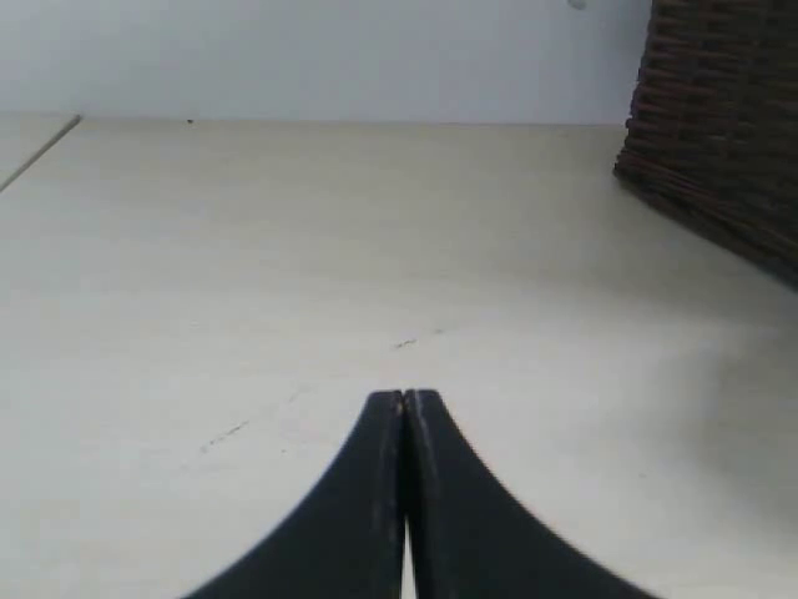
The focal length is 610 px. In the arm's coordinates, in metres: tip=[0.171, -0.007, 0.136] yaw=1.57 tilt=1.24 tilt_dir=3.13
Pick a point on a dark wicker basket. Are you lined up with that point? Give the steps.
Dark wicker basket: pixel (711, 150)
Where the gripper would land if lowered straight down: below the image
Gap right in the image ~ 0.238 m
Gap up in the image ~ 0.344 m
Image right, in the arm's axes = (cos(yaw), sin(yaw)) = (cos(1.57), sin(1.57)) = (0.001, 1.000)
Image up, in the arm's axes = (-sin(yaw), cos(yaw)) = (-1.000, 0.001)
Move = gap right * image right + gap up * image up = 0.238 * (0.001, 1.000) + 0.344 * (-1.000, 0.001) = (-0.344, 0.238) m
Target = tip + move = (0.171, -0.007) + (-0.344, 0.238) = (-0.173, 0.231) m
Length of the move = sqrt((-0.344)**2 + 0.238**2) = 0.418 m
Lined up (within 0.02 m)? 0.418 >= 0.02, so no
